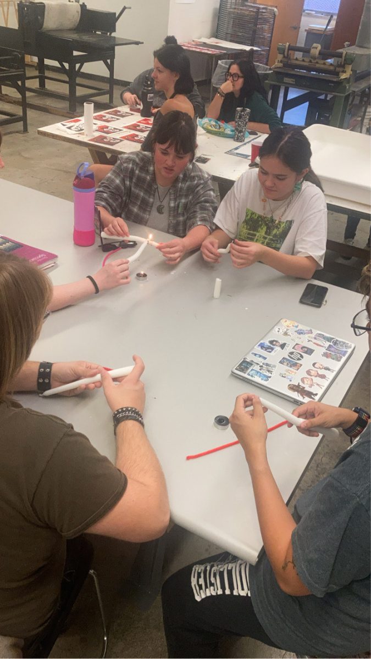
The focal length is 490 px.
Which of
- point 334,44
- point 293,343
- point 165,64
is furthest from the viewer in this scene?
point 334,44

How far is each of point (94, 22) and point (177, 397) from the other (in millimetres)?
6467

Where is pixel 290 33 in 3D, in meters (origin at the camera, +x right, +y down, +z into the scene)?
(1.54, -4.36, 7.23)

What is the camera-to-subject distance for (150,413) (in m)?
1.17

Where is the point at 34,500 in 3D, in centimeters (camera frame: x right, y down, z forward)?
(-24, 27, 78)

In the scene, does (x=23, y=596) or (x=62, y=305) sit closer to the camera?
(x=23, y=596)

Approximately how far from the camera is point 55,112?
611cm

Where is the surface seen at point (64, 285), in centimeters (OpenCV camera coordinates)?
(-37, -13, 151)

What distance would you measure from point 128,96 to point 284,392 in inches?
127

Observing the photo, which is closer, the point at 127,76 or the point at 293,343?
the point at 293,343

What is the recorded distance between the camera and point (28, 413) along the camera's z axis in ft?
2.68

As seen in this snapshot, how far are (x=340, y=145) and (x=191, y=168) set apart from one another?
134cm

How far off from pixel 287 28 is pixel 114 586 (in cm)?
784

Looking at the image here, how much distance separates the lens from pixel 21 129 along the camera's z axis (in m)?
5.55

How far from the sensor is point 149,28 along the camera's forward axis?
677cm

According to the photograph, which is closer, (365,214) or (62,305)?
(62,305)

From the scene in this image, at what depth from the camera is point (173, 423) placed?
114 cm

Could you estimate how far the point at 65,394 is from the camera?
3.92ft

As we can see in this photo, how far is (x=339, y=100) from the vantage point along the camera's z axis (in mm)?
4559

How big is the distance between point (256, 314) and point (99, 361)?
55cm

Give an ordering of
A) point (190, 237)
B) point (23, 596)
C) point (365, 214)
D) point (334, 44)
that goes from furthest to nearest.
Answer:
1. point (334, 44)
2. point (365, 214)
3. point (190, 237)
4. point (23, 596)

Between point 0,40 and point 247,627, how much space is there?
6255mm

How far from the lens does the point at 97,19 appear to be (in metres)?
6.11
